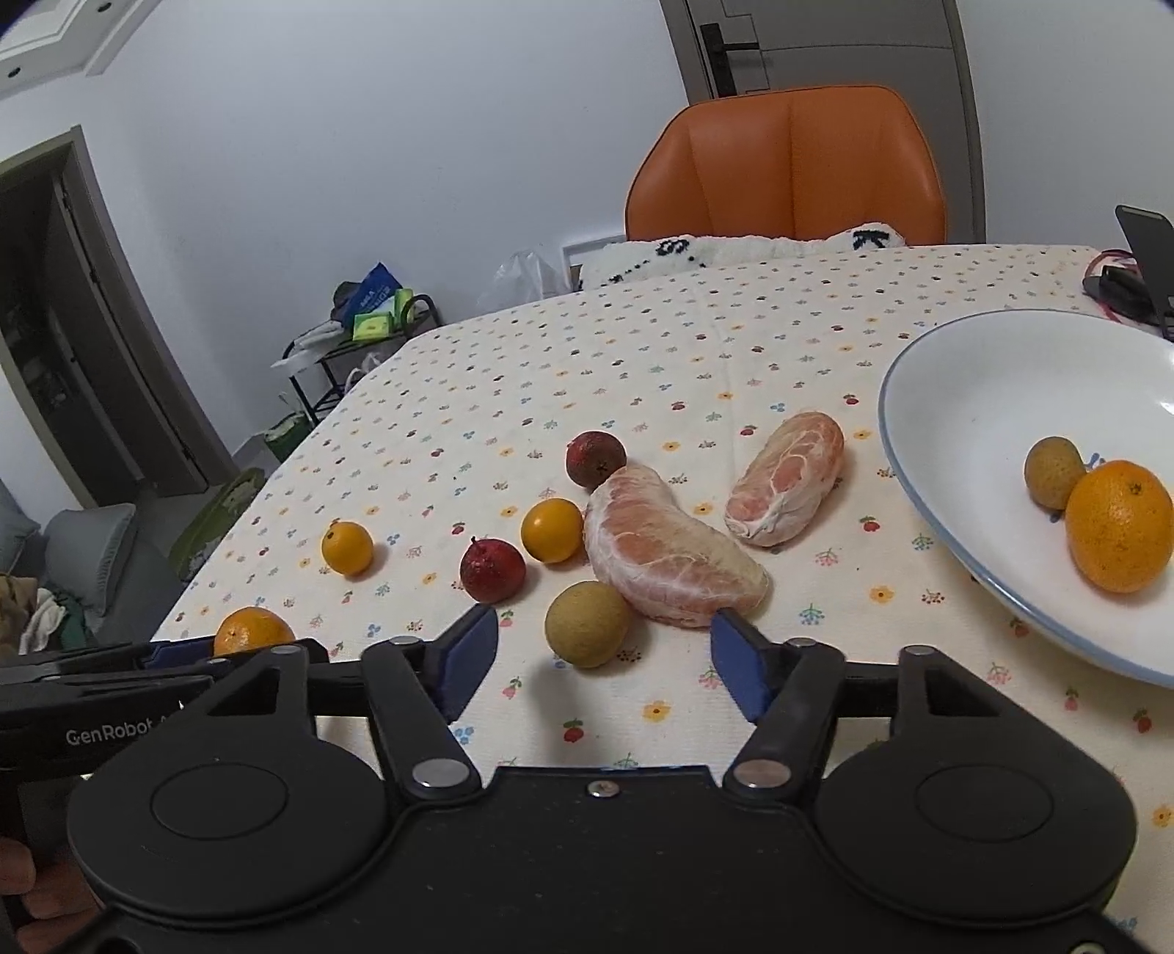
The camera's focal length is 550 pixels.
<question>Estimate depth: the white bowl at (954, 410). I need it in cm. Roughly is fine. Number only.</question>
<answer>19</answer>
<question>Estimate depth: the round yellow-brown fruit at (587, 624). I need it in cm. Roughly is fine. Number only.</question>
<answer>16</answer>
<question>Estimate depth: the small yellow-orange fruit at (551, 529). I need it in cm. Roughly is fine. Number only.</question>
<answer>21</answer>
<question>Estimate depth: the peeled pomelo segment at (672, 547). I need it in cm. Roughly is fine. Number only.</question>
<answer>18</answer>
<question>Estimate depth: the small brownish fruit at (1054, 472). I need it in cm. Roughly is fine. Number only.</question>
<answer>14</answer>
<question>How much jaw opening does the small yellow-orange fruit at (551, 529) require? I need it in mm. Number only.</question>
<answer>24</answer>
